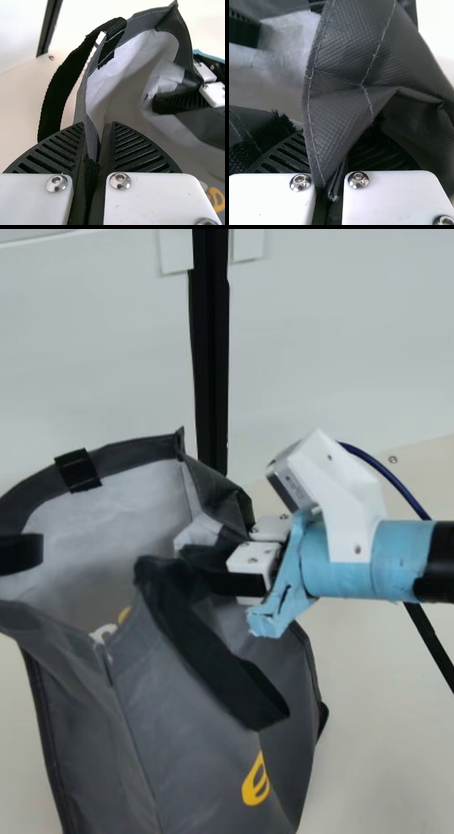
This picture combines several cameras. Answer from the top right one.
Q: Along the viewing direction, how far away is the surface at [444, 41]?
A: Its depth is about 305 millimetres.
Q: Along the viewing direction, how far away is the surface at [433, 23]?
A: Its depth is about 296 millimetres.
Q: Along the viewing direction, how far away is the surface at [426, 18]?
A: Its depth is about 299 millimetres.
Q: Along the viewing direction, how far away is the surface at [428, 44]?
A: Its depth is about 333 millimetres.
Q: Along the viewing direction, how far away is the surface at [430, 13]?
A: Its depth is about 289 millimetres.
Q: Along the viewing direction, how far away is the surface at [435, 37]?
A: Its depth is about 312 millimetres.
